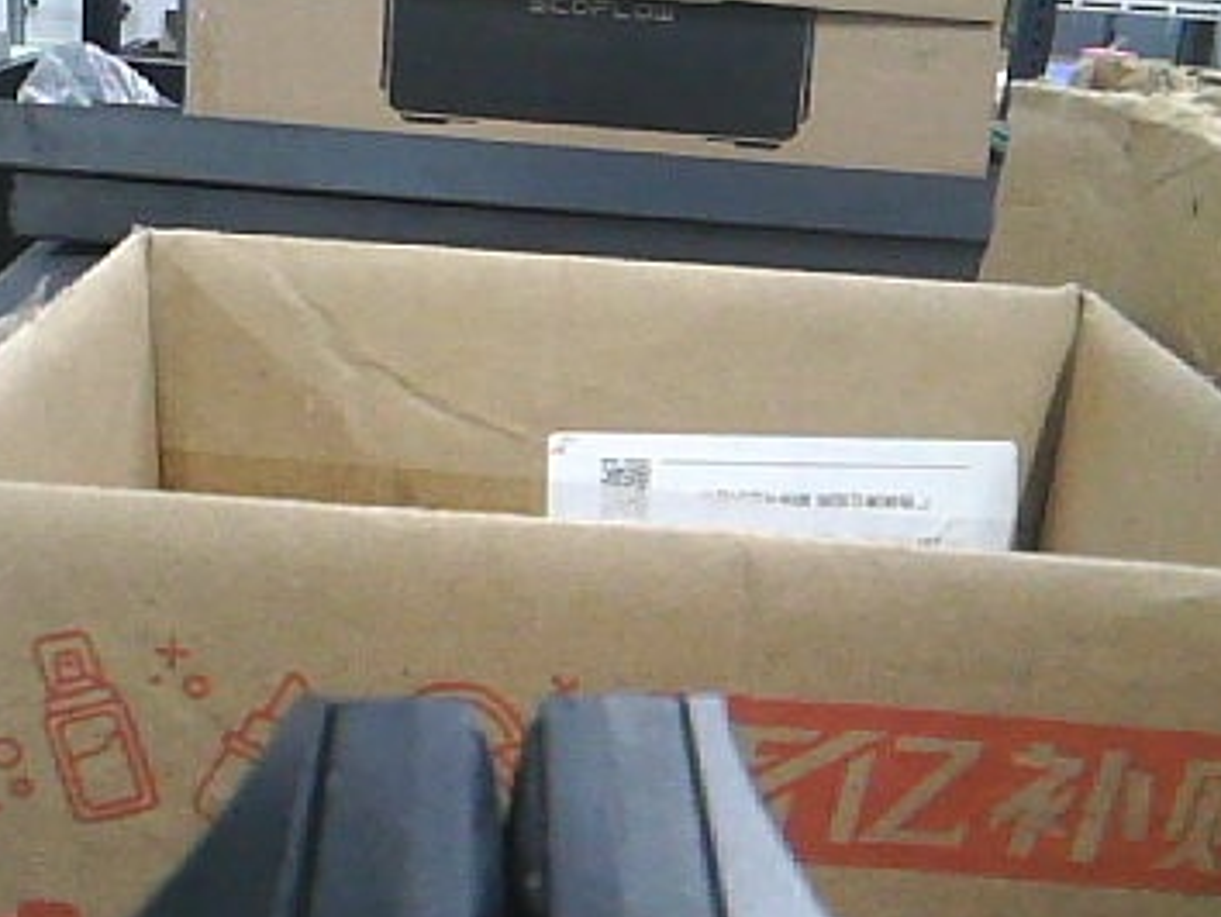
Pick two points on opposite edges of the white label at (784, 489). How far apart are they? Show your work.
Actual size: about 9.8 cm
Opposite edges: (548, 482), (1014, 497)
Apparent size = sqrt((1014 - 548)^2 + (497 - 482)^2) = 466 px
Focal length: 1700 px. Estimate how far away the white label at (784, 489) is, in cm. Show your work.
Depth = focal length * actual size / apparent size = 1700 * 9.8 / 466 = 35.8 cm
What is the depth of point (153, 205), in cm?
96.8
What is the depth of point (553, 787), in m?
0.089
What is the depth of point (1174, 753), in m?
0.222
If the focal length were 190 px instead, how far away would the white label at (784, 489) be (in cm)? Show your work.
Depth = focal length * actual size / apparent size = 190 * 9.8 / 466 = 4.0 cm
